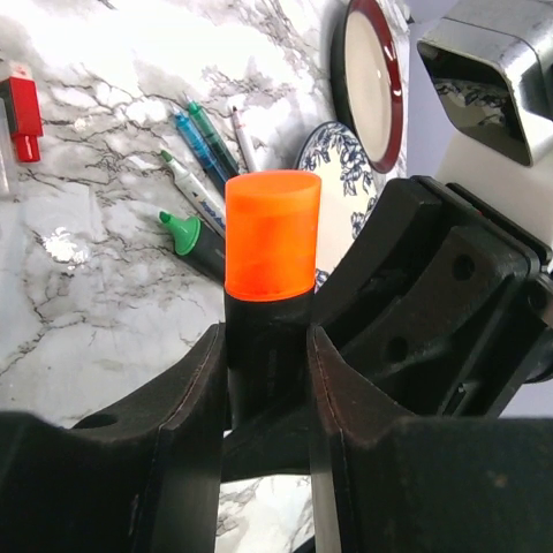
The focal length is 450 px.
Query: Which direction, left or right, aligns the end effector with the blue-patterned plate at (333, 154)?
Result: right
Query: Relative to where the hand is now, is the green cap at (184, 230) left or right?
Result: left
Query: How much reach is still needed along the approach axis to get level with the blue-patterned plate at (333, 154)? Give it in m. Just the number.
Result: 0.310
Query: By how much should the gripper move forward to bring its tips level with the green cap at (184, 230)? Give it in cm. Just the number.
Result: 11.6
